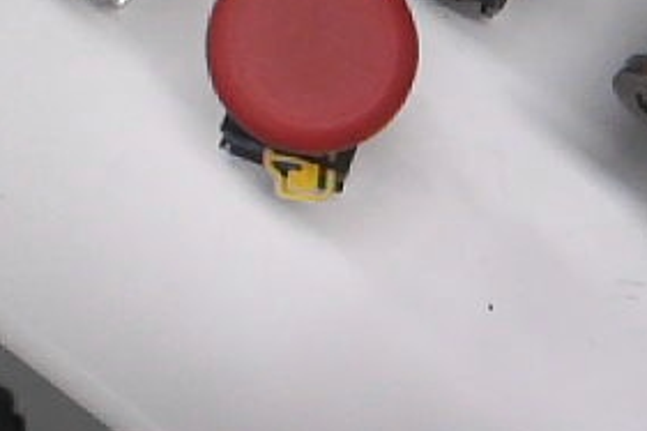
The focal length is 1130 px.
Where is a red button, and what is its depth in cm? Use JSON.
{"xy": [311, 31], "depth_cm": 20.3}
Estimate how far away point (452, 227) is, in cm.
27.6
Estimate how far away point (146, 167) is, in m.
0.270
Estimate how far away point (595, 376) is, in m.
0.276
